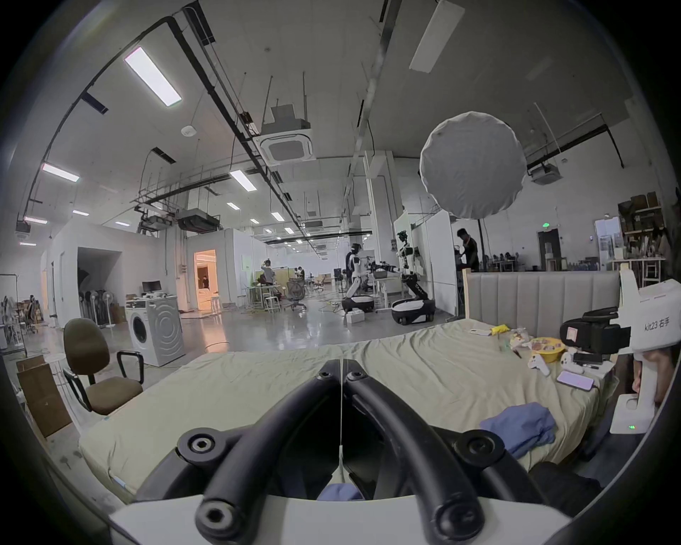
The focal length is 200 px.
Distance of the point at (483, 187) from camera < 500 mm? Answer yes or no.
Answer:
No.
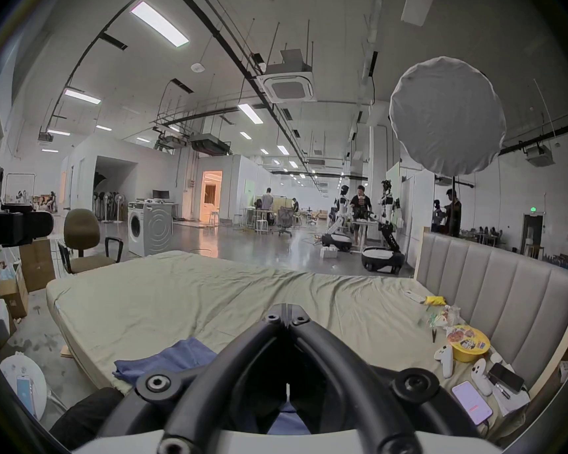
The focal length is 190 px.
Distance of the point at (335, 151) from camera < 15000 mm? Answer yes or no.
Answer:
Yes.
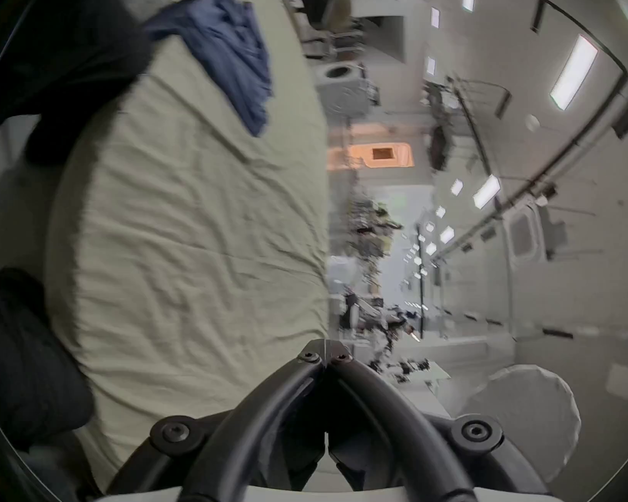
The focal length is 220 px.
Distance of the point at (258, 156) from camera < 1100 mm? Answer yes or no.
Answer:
Yes.
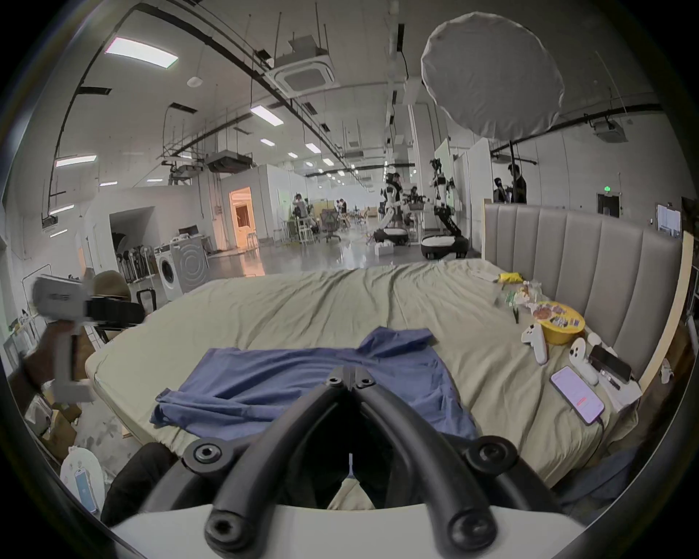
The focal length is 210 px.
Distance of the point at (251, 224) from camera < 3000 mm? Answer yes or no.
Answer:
No.
